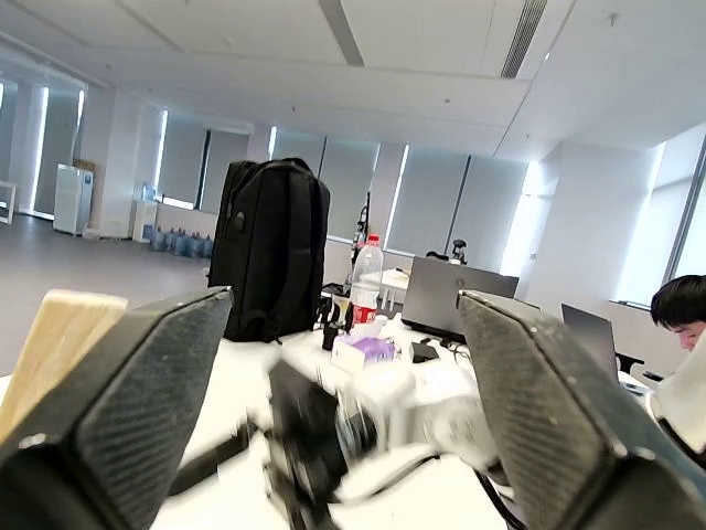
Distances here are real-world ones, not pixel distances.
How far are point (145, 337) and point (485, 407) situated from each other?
0.255 ft

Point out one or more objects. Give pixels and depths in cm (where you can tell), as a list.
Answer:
- bottle (366,277): 89.4 cm
- laptop (452,299)

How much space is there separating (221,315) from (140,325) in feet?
0.091

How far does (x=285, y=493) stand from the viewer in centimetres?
21.8

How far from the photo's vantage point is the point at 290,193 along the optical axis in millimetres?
735

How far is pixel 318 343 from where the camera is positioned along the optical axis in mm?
873

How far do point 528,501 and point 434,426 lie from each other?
20.6cm

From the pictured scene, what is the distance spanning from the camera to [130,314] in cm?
6.9

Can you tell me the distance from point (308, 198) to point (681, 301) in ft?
3.637

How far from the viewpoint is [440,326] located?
46.77 inches

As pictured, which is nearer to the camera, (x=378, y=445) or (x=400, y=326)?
(x=378, y=445)

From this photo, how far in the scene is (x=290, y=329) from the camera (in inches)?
34.06

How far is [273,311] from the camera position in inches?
29.95

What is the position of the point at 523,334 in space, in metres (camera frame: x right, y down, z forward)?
(0.034, 0.010, 0.066)

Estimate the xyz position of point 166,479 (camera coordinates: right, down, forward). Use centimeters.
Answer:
(-3.7, 3.9, 6.7)

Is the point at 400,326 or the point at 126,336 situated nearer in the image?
the point at 126,336

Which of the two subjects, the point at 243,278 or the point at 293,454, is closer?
the point at 293,454

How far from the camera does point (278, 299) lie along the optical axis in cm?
76.6
